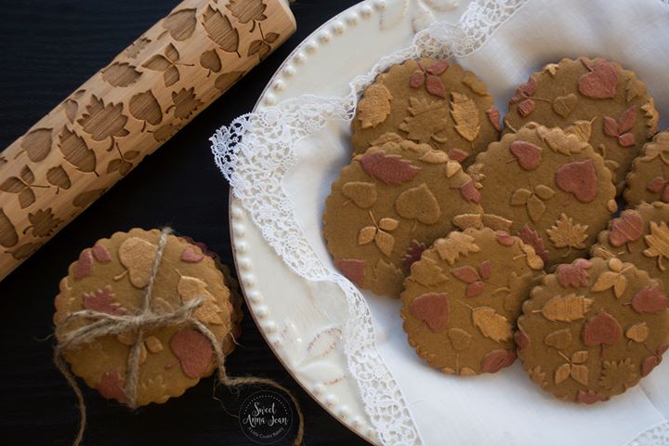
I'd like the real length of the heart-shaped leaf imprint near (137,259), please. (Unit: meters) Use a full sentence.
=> The true length of the heart-shaped leaf imprint near (137,259), not its pixel size, is 0.02 metres.
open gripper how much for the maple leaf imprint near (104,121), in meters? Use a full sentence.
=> The maple leaf imprint near (104,121) is roughly 0.02 metres across.
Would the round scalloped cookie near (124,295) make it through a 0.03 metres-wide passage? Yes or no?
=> no
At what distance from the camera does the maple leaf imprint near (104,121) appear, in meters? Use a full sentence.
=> The camera is separated from the maple leaf imprint near (104,121) by 0.41 metres.
